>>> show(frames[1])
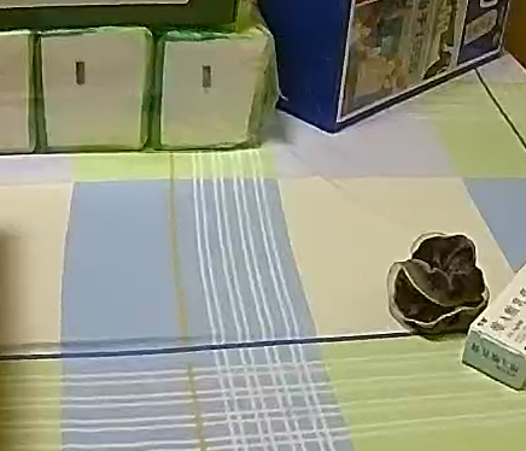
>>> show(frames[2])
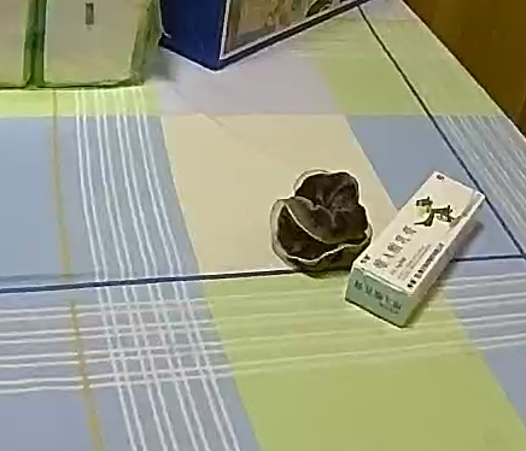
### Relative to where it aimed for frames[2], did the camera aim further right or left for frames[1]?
Left

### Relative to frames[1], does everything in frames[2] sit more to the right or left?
Left

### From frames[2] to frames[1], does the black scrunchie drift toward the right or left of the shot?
Right

